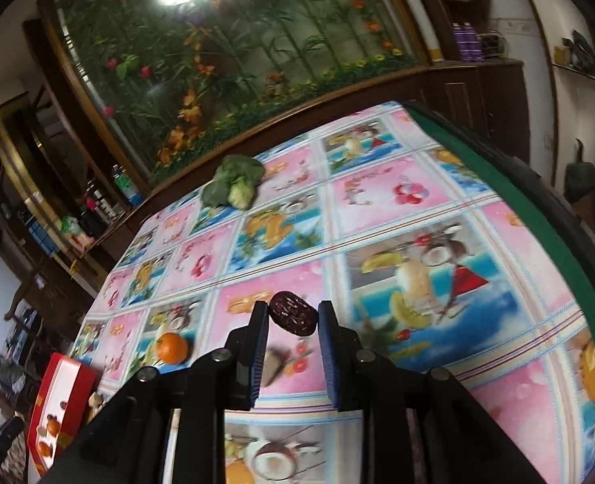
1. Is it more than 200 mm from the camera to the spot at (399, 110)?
Yep
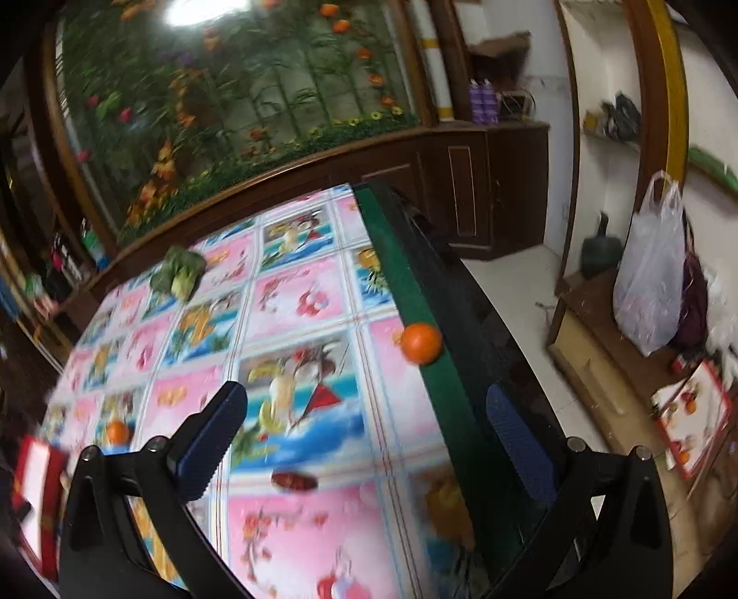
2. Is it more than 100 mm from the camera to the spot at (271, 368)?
Yep
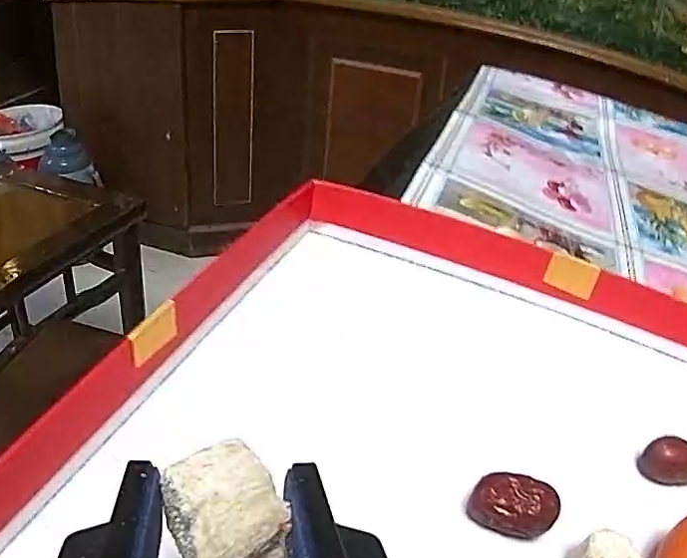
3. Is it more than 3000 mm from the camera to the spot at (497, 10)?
Nope
